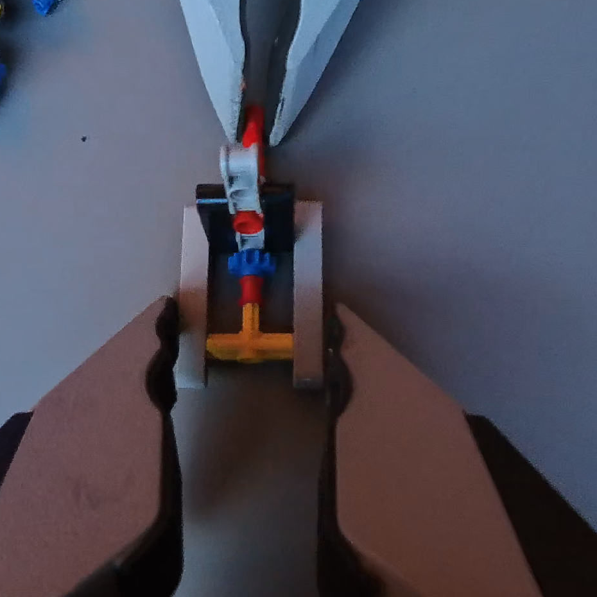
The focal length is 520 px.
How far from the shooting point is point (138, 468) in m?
0.077

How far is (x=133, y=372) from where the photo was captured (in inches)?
3.91

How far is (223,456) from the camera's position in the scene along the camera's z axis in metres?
0.142

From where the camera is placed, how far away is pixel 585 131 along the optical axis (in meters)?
0.184

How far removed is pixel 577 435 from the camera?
0.154 meters

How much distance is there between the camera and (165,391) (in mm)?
106

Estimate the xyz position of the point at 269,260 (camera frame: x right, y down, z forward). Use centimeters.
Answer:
(-0.9, -0.9, 14.5)

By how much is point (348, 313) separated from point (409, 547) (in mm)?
65

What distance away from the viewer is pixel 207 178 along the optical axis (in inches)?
6.56

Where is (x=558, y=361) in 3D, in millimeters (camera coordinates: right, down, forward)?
(76, 20, 160)

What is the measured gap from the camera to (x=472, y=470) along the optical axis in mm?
82

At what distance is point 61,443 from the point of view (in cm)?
8.1

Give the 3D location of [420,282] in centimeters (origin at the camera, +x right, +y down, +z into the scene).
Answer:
(3.6, -0.4, 16.3)

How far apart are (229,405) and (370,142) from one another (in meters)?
0.095
